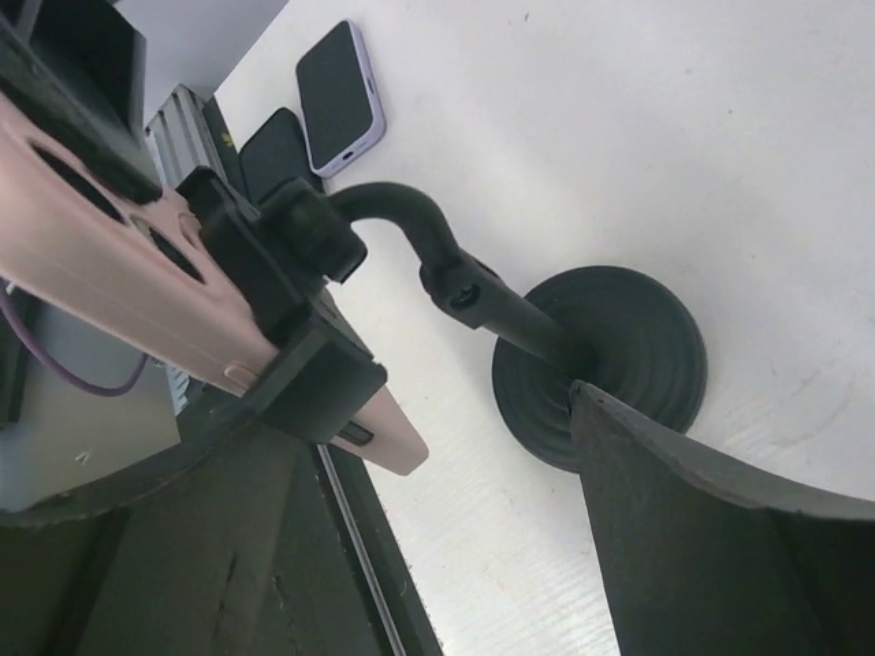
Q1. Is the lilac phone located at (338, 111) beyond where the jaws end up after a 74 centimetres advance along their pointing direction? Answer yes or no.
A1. No

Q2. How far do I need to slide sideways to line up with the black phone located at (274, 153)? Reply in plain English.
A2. Close to 15.1 centimetres left.

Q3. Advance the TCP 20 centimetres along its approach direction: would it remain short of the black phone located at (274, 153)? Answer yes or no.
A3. Yes

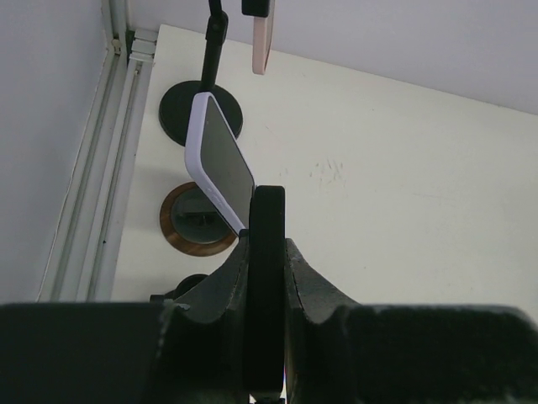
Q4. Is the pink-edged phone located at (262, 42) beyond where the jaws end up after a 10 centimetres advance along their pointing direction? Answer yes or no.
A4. Yes

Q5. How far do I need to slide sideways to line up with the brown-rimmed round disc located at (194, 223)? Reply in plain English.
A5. Close to 8.4 centimetres left.

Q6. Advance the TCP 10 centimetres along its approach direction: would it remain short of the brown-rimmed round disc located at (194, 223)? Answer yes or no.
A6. Yes

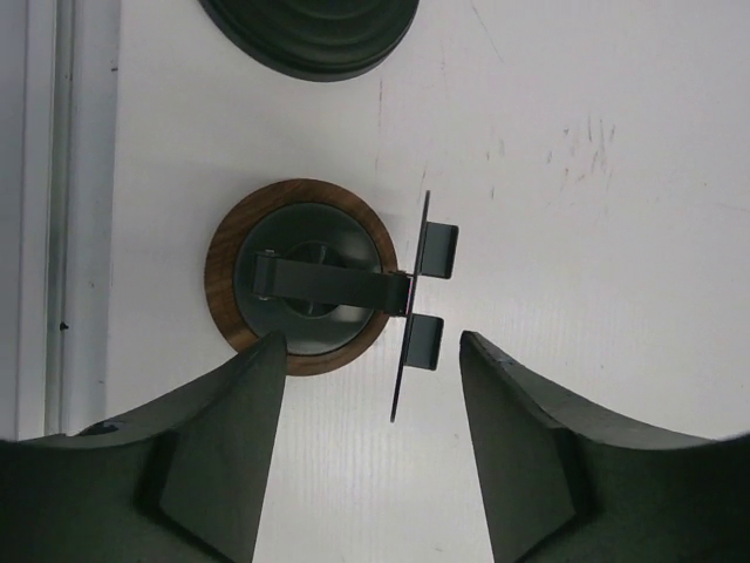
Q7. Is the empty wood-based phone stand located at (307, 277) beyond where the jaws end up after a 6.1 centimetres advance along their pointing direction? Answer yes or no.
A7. No

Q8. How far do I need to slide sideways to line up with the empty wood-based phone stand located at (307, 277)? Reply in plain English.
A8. Close to 2.8 centimetres left.

